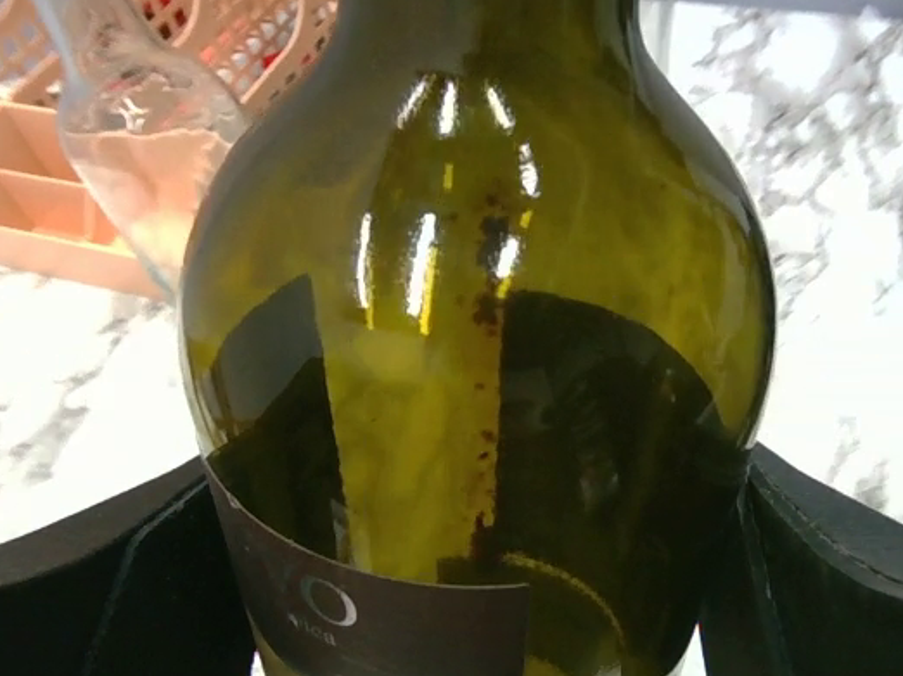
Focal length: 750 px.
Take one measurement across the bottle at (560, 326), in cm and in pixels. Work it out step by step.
True size ≈ 6.4 cm
Endpoints: (182, 326), (772, 326)
Size in the image = 772 - 182 = 590 px
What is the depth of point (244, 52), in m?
0.554
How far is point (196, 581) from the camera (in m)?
0.096
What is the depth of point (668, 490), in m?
0.079
